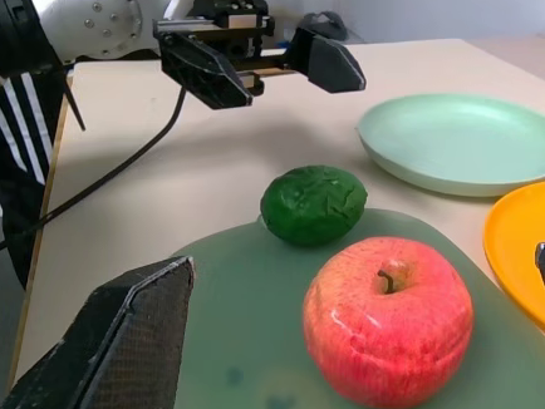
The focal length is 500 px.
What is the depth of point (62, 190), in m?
0.404
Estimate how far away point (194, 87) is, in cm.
28.2
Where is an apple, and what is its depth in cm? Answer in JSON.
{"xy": [389, 315], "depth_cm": 20.4}
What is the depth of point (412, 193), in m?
0.409
